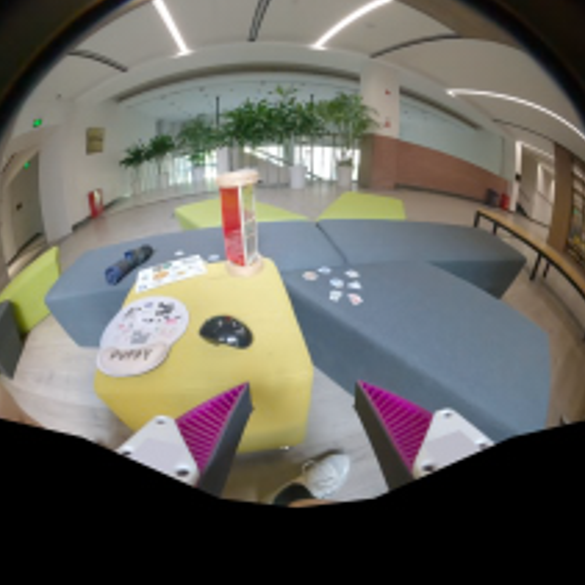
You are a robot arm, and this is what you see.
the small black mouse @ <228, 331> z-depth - 0.42m
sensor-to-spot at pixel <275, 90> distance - 3.08m
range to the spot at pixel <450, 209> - 3.61m
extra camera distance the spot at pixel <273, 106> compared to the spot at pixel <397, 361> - 2.73m
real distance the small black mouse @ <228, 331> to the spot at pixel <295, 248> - 0.53m
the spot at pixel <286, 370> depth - 0.38m
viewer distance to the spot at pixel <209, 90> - 4.15m
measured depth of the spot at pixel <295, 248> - 0.88m
